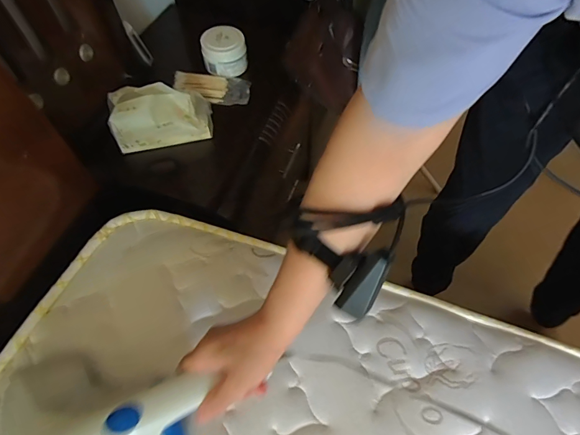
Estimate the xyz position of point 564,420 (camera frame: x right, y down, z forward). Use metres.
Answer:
(0.341, 0.252, 0.453)

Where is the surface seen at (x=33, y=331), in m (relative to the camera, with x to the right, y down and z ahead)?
(-0.341, 0.152, 0.514)

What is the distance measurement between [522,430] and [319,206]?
38.5 cm

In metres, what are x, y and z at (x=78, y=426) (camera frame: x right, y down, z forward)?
(-0.204, 0.202, 0.371)

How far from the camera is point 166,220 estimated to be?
1.982 feet

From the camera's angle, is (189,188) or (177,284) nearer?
(177,284)

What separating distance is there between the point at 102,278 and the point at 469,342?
0.523m

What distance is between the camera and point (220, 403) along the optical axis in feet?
1.206

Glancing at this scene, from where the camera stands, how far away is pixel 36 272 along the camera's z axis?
0.536 meters

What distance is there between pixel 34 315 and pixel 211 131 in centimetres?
40.4

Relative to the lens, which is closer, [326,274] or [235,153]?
[326,274]

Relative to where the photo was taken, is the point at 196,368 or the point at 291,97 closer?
the point at 196,368

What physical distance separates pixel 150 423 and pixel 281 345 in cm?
14.4

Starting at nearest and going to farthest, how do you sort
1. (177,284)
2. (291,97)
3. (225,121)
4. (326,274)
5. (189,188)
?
(326,274), (177,284), (189,188), (225,121), (291,97)

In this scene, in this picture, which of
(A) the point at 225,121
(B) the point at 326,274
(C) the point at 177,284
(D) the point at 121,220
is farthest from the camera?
(A) the point at 225,121

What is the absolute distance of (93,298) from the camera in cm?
53.8

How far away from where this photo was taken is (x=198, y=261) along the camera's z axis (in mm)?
557

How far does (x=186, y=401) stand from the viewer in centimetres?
37.4

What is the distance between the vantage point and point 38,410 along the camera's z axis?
0.389m

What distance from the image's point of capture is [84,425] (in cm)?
37.2

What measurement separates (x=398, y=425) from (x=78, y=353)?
412mm

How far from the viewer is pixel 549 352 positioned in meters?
0.502

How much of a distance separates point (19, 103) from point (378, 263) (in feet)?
1.456
